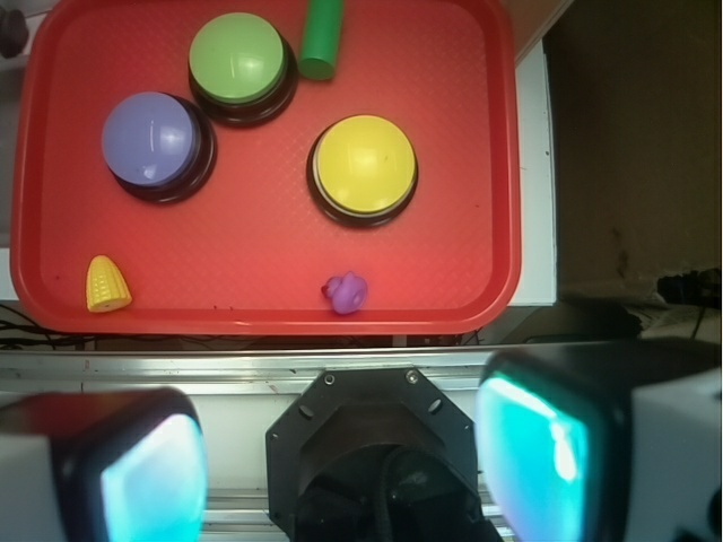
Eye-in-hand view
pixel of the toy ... <347, 291>
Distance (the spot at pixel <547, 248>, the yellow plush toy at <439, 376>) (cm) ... yellow plush toy not visible
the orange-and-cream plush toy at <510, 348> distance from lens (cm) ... no orange-and-cream plush toy in this image
